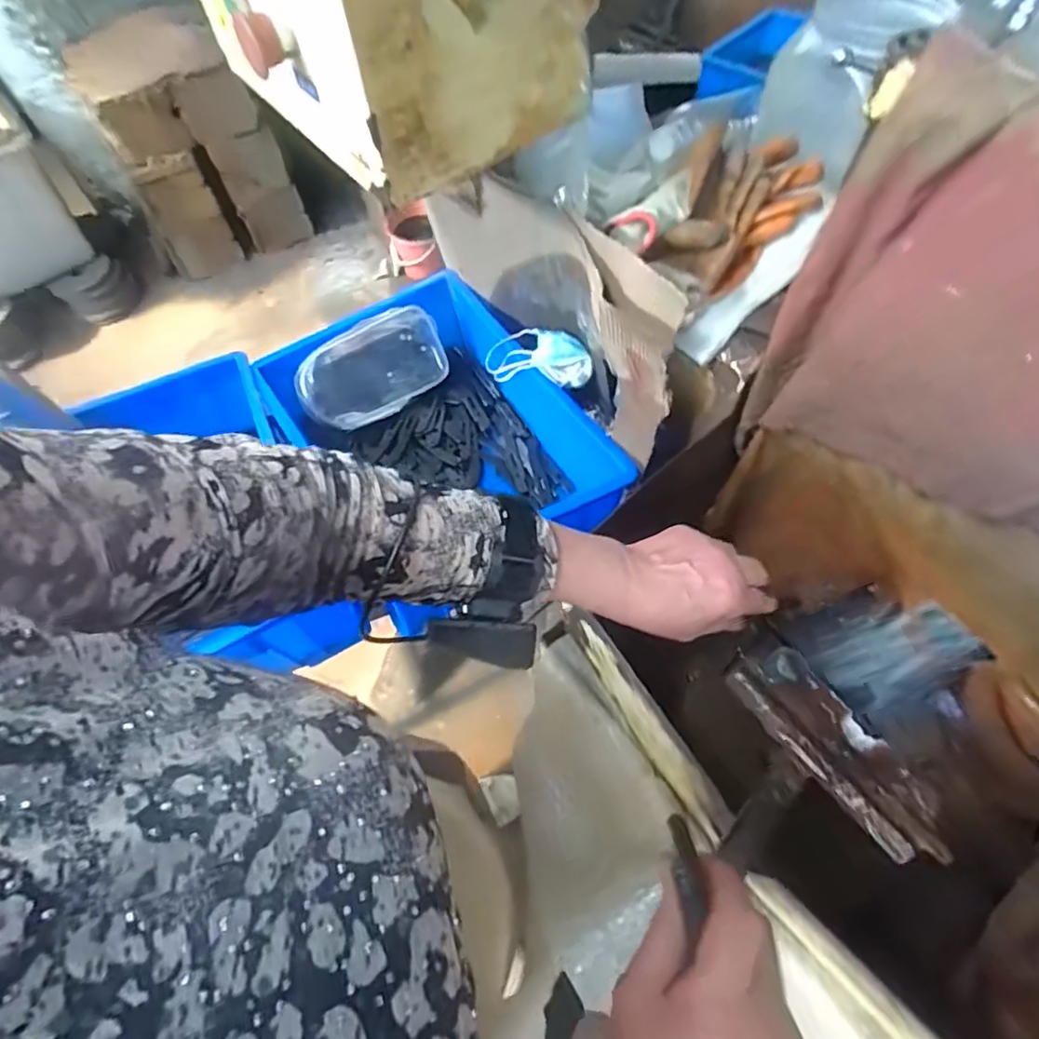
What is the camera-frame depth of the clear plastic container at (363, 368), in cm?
79.1
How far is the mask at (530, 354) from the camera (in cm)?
70.9
